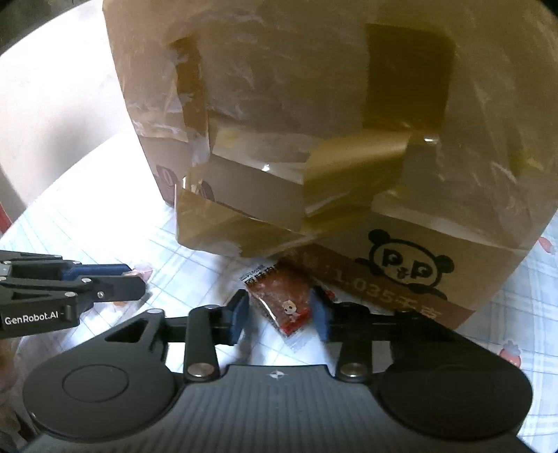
Q1. Estimate how far from the lens the red-brown snack packet at column 279, row 296 is. (Unit: m)
A1. I'd say 0.163 meters.

Q2. Let me know the depth of pixel column 378, row 237. (Unit: m)
A2. I'd say 0.114 meters.

Q3. Seen from the camera, which is farther off, pixel column 183, row 312 or pixel column 401, row 221?
A3. Pixel column 183, row 312 sits farther back.

Q4. Of the two, pixel column 319, row 60 and pixel column 279, row 314, which is closest to the camera?
A4. Pixel column 319, row 60, it seems.

Q5. If I'm looking through this camera, how far away is pixel column 423, row 353? (Unit: m)
A5. That's 0.056 meters.

